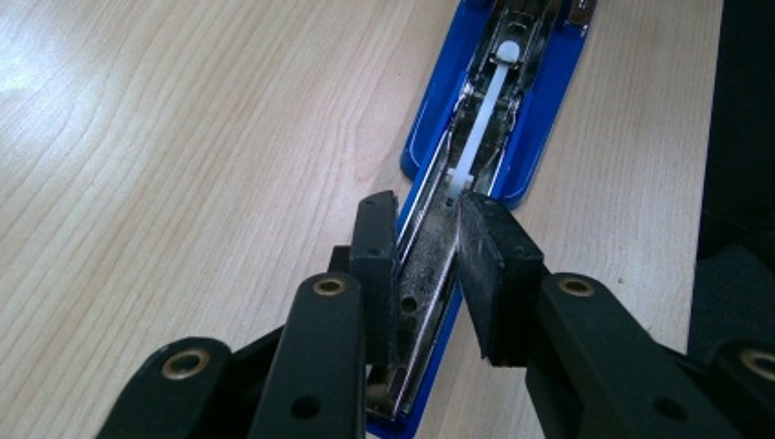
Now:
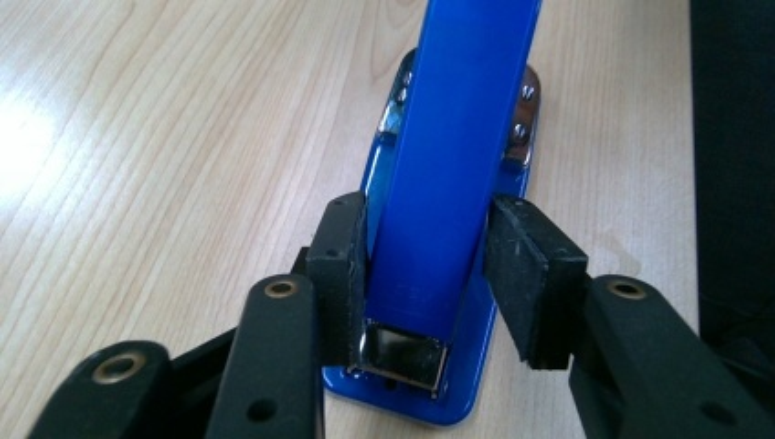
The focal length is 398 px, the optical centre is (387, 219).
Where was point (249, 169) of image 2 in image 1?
[343, 20]
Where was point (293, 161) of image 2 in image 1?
[381, 18]
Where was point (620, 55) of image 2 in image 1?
out of view
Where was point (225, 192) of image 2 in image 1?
[323, 35]
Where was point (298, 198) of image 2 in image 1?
[385, 45]
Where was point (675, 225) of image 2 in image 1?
[697, 94]
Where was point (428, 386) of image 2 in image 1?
moved
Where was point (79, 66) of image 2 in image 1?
out of view
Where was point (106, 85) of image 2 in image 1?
out of view
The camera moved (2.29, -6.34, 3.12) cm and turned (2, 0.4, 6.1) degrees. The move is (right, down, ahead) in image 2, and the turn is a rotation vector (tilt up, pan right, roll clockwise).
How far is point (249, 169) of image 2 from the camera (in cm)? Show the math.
Match in image 1: (343, 20)
Lens distortion: small
Corrected for the turn = (343, 20) rotated by (-2, -0.4, -6.1) degrees = (321, 43)
Disparity in y = 43 − 169 = -126 px
Pixels from centre = 43 − 219 = -176 px
Depth = (focal length × move down − pixels from centre × move ahead) ÷ disparity = (398 × (-6.34) − (-176) × 3.12) ÷ (-126) = (-2523.32 − (-549.12)) ÷ (-126) = -1974.2 ÷ (-126) = 15.7 cm
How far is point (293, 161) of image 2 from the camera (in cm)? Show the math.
Match in image 1: (381, 18)
Lens distortion: small
Corrected for the turn = (381, 18) rotated by (-2, -0.4, -6.1) degrees = (358, 37)
Disparity in y = 37 − 161 = -124 px
Pixels from centre = 37 − 219 = -182 px
Depth = (focal length × move down − pixels from centre × move ahead) ÷ disparity = (398 × (-6.34) − (-182) × 3.12) ÷ (-124) = (-2523.32 − (-567.84)) ÷ (-124) = -1955.48 ÷ (-124) = 15.8 cm
